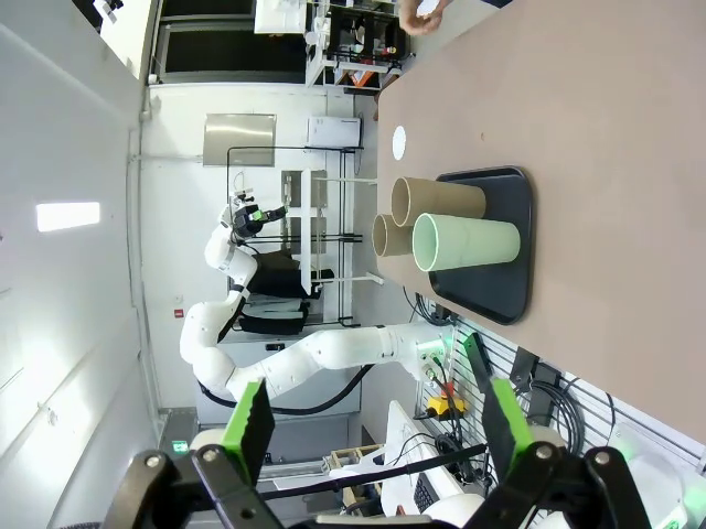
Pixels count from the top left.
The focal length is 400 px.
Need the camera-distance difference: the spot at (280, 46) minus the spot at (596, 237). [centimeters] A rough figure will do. 364cm
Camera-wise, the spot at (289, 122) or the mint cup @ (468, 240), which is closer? the mint cup @ (468, 240)
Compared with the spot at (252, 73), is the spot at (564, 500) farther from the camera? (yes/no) no
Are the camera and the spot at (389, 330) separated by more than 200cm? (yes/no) no
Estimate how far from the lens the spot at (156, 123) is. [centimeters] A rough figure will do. 392cm
